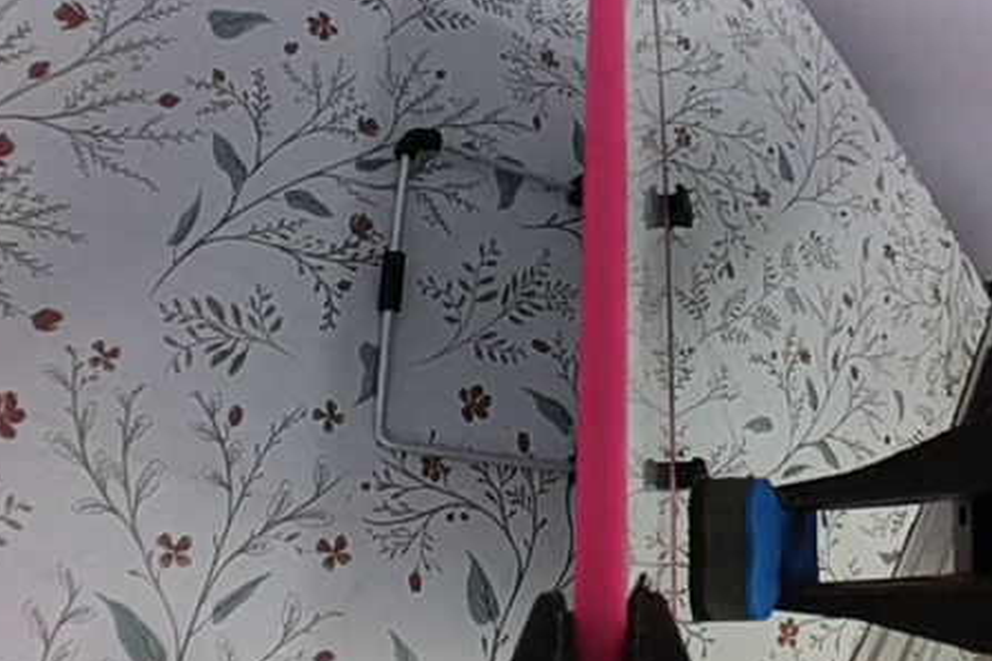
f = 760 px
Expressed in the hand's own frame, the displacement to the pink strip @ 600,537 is 0.0cm right, 1.9cm up and 0.2cm back.
